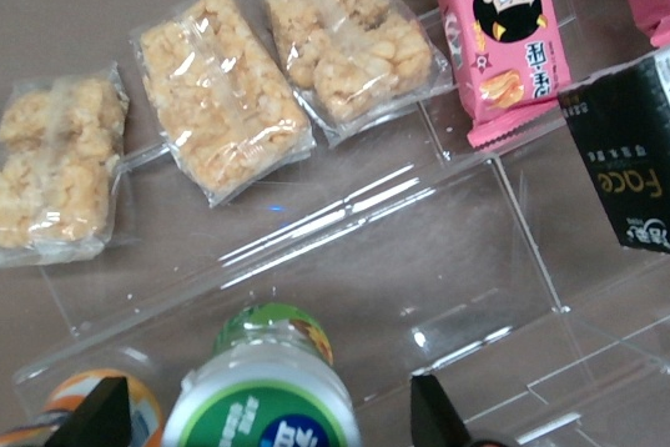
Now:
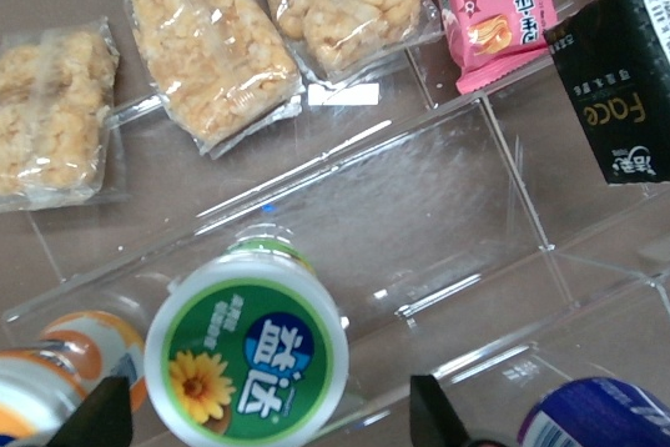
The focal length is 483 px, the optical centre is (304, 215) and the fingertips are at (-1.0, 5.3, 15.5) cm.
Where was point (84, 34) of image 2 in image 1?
[94, 82]
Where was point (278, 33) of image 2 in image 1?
[288, 83]
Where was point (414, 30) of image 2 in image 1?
[426, 83]
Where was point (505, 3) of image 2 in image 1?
[518, 58]
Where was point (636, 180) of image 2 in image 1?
[652, 249]
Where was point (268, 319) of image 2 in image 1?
[283, 420]
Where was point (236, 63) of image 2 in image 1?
[246, 115]
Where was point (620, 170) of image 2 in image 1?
[635, 238]
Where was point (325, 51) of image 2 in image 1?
[335, 106]
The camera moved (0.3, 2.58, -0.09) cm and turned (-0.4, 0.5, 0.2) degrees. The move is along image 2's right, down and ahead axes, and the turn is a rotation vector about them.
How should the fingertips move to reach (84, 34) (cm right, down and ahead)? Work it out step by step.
In image 1: (94, 82)
Lens distortion: small
Without the rotation = (94, 82) rotated by (0.4, -0.5, -0.2) degrees = (88, 79)
Disparity in y = 79 - 34 = 45 px
Pixels from centre = 79 - 215 = -136 px
Depth = (focal length × move down - pixels from centre × move ahead) / disparity = (483 × 2.58 - (-136) × (-0.09)) / 45 = (1246.14 - 12.24) / 45 = 1233.9 / 45 = 27.4 cm
Right of the camera ≈ -12.7 cm
Down from the camera ≈ -10.4 cm
Offset = (right, down, depth) - fingertips = (-12.7, -10.4, 27.4) - (-1.0, 5.3, 15.5) = (-11.7, -15.7, 11.9) cm
Would closing now pinch that exact spot? no
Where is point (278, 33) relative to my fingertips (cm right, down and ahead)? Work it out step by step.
In image 1: (288, 83)
Lens distortion: small
Without the rotation = (288, 83) rotated by (0.4, -0.5, -0.2) degrees = (283, 79)
Disparity in y = 79 - 33 = 46 px
Pixels from centre = 79 - 215 = -136 px
Depth = (focal length × move down - pixels from centre × move ahead) / disparity = (483 × 2.58 - (-136) × (-0.09)) / 46 = (1246.14 - 12.24) / 46 = 1233.9 / 46 = 26.8 cm
Right of the camera = (x - centre x) × depth / focal length = (278 - 304) × 26.8 / 483 = -1.4 cm
Down from the camera = (y - centre y) × depth / focal length = (33 - 215) × 26.8 / 483 = -10.1 cm
Offset = (right, down, depth) - fingertips = (-1.4, -10.1, 26.8) - (-1.0, 5.3, 15.5) = (-0.4, -15.4, 11.3) cm
Would closing now pinch that exact spot? no
